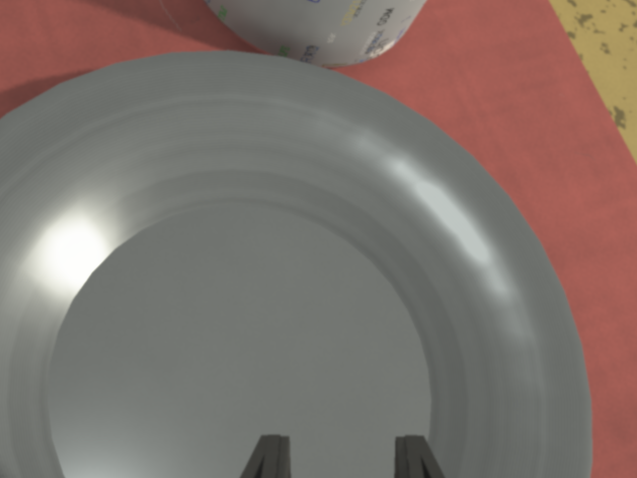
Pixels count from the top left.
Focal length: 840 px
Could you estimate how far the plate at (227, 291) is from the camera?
7.5 inches

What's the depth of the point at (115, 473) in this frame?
6.7 inches

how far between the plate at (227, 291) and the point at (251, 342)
0.5 inches

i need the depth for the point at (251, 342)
7.4 inches

